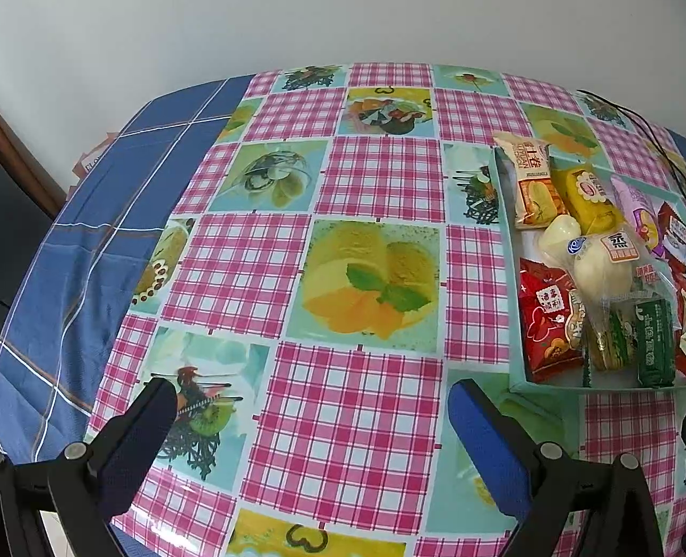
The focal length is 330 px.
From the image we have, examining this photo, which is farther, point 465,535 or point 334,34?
point 334,34

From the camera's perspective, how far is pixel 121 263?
1.011 feet

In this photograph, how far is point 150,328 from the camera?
0.262 m

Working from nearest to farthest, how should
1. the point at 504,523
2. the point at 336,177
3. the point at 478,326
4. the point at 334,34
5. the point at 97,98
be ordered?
the point at 504,523
the point at 478,326
the point at 336,177
the point at 334,34
the point at 97,98

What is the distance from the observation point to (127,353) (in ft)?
0.822

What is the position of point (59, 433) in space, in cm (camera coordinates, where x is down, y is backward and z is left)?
(15.7, -20.9, 28.2)

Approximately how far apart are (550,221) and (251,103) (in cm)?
43.4

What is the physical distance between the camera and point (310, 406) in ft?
0.704

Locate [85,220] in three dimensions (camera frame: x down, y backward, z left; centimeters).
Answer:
(-8.9, -36.4, 37.1)

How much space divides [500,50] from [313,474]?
1.990ft

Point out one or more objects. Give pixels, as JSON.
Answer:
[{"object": "tray", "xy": [507, 220]}]

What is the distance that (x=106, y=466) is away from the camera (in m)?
0.053

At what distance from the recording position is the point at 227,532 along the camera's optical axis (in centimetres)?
16.5

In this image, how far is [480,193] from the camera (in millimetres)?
297

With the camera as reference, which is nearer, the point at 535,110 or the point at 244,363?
the point at 244,363

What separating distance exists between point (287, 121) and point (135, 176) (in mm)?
238

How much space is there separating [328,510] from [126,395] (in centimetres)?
19.6

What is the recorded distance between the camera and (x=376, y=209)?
299mm
